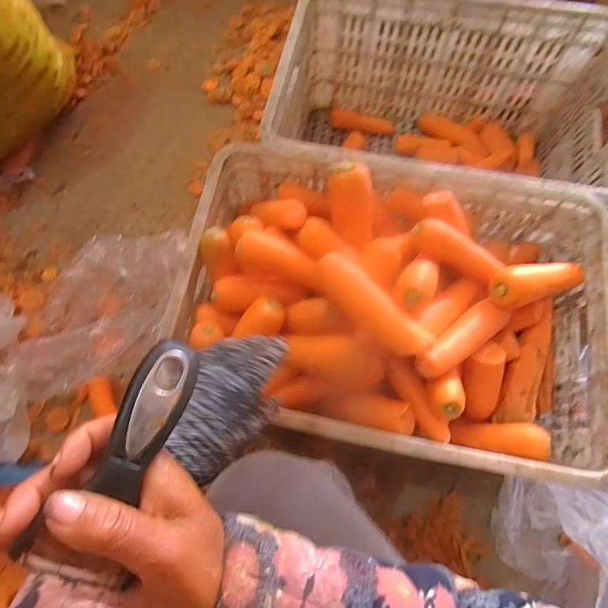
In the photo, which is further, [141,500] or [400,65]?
[400,65]

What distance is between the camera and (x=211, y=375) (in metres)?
0.356

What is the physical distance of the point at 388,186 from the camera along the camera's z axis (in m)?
0.562

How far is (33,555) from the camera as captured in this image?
0.193 metres

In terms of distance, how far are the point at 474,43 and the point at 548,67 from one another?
0.130m

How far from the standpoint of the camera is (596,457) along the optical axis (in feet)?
1.508

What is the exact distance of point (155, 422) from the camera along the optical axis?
0.204 meters

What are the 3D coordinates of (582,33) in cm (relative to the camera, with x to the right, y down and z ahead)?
(42.7, -41.5, 64.3)

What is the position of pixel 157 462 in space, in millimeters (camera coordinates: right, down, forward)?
(-78, 84, 212)

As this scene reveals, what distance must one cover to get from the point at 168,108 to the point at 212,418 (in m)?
0.801

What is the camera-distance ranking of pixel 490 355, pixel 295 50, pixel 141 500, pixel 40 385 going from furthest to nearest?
pixel 40 385 > pixel 295 50 > pixel 490 355 > pixel 141 500

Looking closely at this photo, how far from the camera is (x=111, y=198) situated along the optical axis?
33.30 inches

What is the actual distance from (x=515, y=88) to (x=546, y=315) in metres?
0.465

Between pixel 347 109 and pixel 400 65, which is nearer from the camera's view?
pixel 400 65

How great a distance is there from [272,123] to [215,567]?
55.2 centimetres

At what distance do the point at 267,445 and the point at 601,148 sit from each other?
69.1cm

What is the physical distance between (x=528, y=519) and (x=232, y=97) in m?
0.980

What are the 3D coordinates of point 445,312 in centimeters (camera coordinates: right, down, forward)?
(16.8, 1.0, 49.1)

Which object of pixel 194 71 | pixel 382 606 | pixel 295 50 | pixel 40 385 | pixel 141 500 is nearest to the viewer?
pixel 141 500

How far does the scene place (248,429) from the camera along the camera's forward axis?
1.199ft

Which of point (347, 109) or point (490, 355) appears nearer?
point (490, 355)

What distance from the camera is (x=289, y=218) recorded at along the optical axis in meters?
0.533

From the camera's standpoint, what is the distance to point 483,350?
0.494 metres
